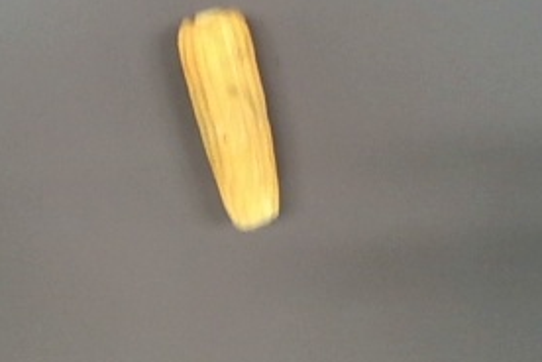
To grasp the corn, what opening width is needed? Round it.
5 cm

